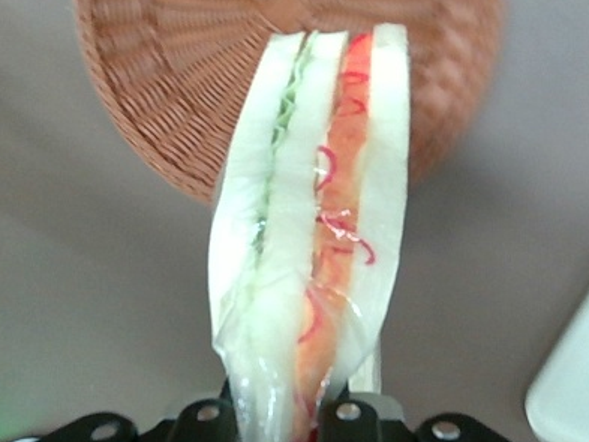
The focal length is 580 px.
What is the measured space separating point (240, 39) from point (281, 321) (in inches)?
13.35

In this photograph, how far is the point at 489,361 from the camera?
0.468m

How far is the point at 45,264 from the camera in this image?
22.31 inches

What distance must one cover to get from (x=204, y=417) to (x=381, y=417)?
0.037m

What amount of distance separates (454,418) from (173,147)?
1.188 ft

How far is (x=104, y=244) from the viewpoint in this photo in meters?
0.541

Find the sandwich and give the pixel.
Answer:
(315, 223)

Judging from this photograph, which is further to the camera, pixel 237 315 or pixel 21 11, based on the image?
pixel 21 11

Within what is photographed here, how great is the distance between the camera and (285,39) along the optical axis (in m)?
0.197

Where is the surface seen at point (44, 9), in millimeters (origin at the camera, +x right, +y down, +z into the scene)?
(-206, -175, 483)

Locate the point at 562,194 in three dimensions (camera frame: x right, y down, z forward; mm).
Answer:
(195, -20, 408)

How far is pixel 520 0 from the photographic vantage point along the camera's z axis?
1.230 ft

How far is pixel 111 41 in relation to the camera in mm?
428

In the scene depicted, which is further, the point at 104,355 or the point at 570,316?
the point at 104,355

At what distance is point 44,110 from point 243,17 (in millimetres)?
208

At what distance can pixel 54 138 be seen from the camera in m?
0.520

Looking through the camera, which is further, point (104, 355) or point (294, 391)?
point (104, 355)

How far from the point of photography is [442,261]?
0.452 m
